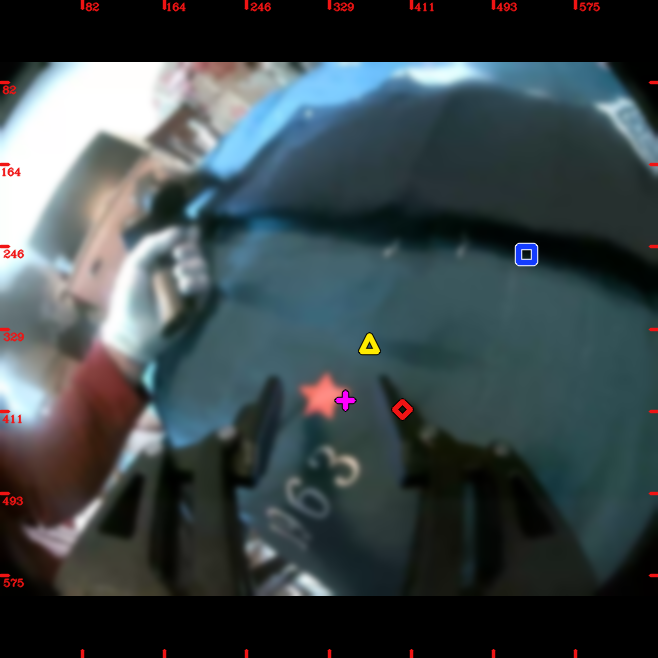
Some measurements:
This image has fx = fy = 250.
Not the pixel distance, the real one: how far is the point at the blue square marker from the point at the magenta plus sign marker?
12.8 centimeters
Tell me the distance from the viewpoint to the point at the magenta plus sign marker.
12.4 centimeters
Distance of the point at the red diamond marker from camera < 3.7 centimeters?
no
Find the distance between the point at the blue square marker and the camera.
10.1 centimeters
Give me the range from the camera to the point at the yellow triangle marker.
13.2 centimeters
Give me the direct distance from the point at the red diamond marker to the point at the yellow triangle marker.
4.9 centimeters
